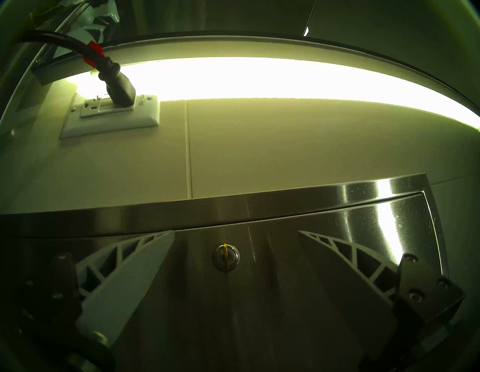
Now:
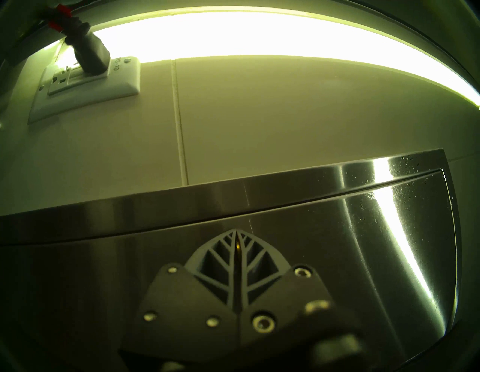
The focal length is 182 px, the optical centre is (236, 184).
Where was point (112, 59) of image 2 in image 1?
[137, 95]
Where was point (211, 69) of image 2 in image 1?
[216, 109]
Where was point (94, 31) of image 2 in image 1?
[122, 69]
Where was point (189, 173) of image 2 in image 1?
[193, 189]
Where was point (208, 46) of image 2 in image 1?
[215, 90]
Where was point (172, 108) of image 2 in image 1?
[184, 139]
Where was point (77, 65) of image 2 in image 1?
[107, 96]
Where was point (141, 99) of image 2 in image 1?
[159, 130]
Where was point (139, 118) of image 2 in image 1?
[157, 145]
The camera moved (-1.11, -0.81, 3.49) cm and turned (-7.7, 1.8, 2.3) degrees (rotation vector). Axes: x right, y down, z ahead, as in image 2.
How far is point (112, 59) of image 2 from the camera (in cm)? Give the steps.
Match in image 1: (137, 95)
Lens distortion: too large to triangulate
Depth by eye ≈ 14.2 cm
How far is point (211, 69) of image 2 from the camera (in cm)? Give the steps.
Match in image 1: (216, 109)
Lens distortion: too large to triangulate
Depth by eye ≈ 15.6 cm
